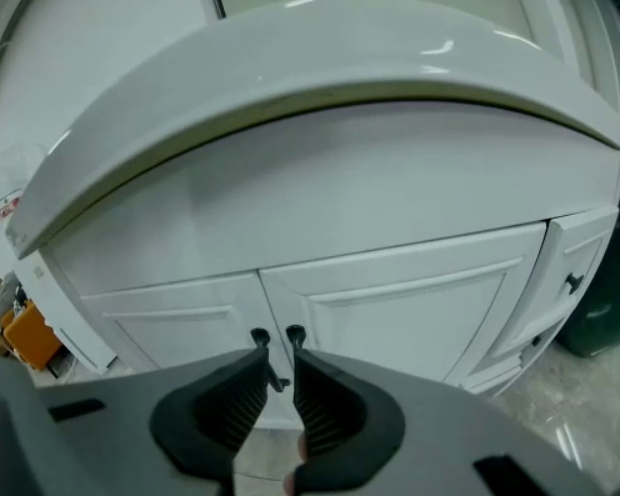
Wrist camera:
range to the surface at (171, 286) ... 5.5 inches.
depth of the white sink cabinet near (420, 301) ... 6.0 inches.
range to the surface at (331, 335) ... 6.6 inches.
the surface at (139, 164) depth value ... 3.0 inches.
